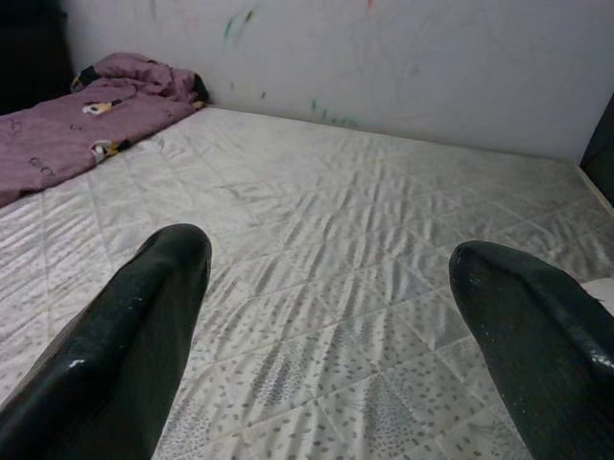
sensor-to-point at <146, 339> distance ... 7 centimetres
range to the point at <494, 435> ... 46 centimetres
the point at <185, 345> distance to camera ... 9 centimetres
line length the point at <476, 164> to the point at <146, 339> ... 120 centimetres
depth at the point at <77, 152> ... 98 centimetres
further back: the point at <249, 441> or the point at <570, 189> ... the point at <570, 189>
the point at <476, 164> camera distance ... 113 centimetres
